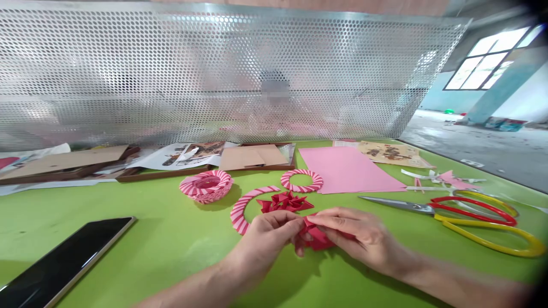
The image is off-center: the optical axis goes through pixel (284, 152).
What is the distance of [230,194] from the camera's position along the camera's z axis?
31.6 centimetres

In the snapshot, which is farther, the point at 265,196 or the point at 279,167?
the point at 279,167

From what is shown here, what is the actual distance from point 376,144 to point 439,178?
258mm

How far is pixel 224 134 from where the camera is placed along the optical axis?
0.688 meters

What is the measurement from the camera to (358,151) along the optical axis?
0.514 meters

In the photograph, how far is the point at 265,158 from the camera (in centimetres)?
42.8

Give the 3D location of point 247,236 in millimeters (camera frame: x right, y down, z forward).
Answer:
(-44, 132, 160)

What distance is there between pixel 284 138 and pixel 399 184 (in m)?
0.453

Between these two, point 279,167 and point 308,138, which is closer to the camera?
point 279,167

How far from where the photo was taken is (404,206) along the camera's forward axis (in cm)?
26.5

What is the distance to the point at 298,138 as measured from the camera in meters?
0.641

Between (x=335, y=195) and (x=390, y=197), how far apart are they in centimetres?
11.8

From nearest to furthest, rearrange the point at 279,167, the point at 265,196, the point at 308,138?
the point at 265,196 → the point at 279,167 → the point at 308,138

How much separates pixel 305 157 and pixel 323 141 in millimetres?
202

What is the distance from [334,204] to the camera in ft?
0.920

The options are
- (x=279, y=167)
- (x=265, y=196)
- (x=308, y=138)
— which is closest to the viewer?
(x=265, y=196)

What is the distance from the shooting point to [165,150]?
0.520 meters

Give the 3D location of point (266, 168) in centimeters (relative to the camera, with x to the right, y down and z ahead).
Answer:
(-5.2, 6.1, 38.9)

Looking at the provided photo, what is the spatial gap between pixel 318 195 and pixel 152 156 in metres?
0.585

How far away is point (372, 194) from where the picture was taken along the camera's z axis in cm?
31.1

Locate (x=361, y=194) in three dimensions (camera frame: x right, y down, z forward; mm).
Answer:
(175, 127, 310)

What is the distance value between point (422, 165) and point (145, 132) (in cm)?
123.5
